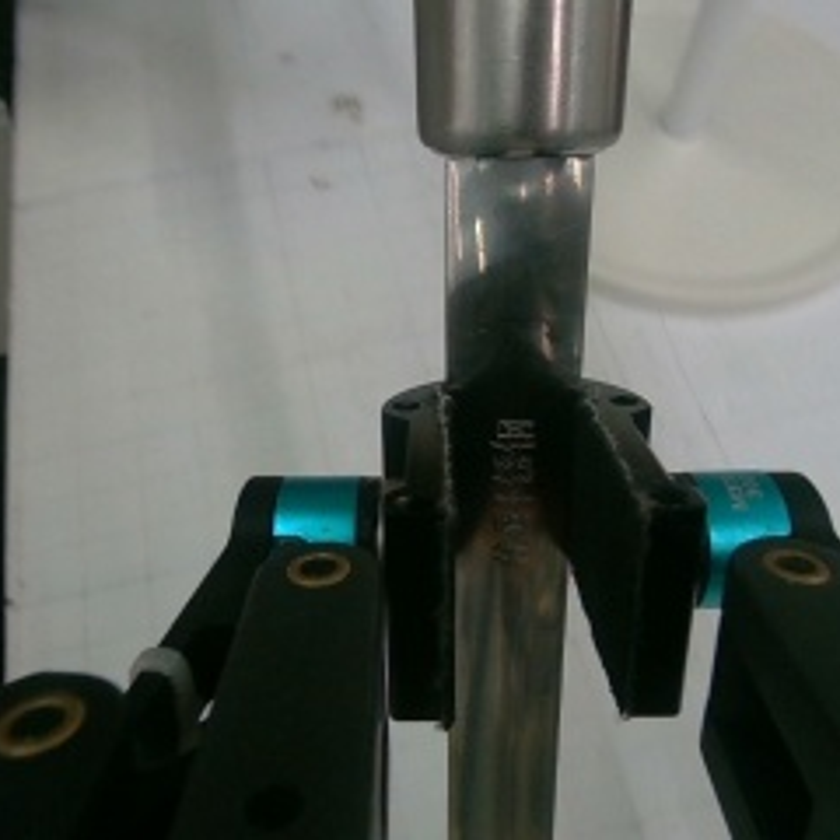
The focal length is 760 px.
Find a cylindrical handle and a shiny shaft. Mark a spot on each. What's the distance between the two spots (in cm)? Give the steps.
Cylindrical handle: at (519, 61), depth ~ 9.1 cm
Shiny shaft: at (516, 201), depth ~ 9.7 cm
Offset across the image ~ 1.5 cm
Depth offset = 9.7 - 9.1 = 0.6 cm
Total distance = sqrt(offset across the image**2 + depth offset**2) = sqrt(1.5**2 + 0.6**2) = 1.6 cm
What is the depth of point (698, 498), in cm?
7.5
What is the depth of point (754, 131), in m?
0.365
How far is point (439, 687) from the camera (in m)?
0.079
